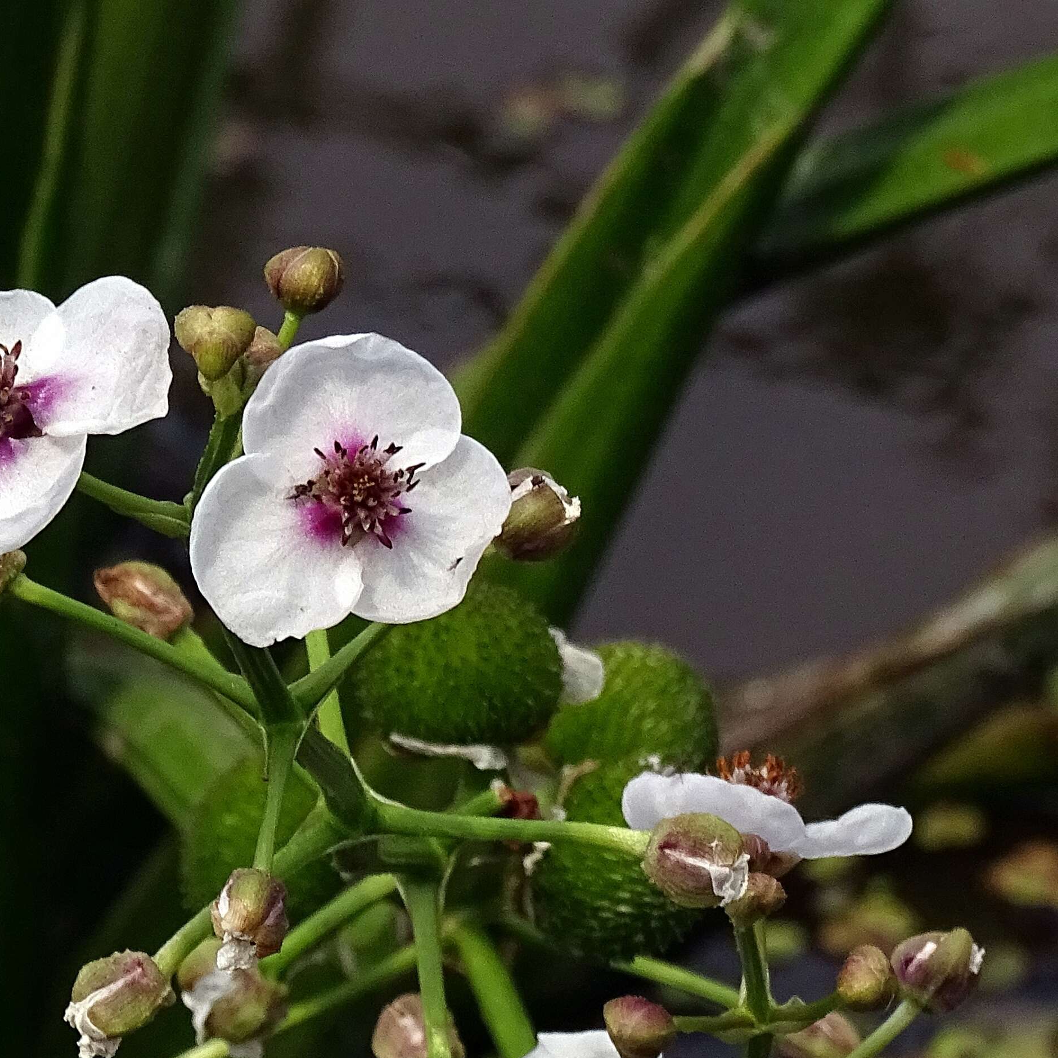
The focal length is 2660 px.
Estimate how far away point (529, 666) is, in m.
0.214
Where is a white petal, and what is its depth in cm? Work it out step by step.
Pixel: (351, 403)
Edges: (245, 408), (458, 400)
Apparent size = √((458 - 245)² + (408 - 400)²) = 213 px
Real size ≈ 1.4 cm
Depth = focal length × real size / apparent size = 2660 × 1.4 / 213 = 17.5 cm
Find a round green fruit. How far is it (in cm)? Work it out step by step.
Pixel: (464, 673)
Edges: (357, 697), (557, 652)
Apparent size = √((557 - 357)² + (697 - 652)²) = 205 px
Real size ≈ 1.7 cm
Depth = focal length × real size / apparent size = 2660 × 1.7 / 205 = 22.1 cm
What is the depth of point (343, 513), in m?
0.180
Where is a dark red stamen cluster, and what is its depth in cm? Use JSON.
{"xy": [361, 487], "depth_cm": 18.1}
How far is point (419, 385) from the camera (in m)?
0.181
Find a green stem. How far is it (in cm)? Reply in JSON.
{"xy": [432, 1008], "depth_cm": 19.6}
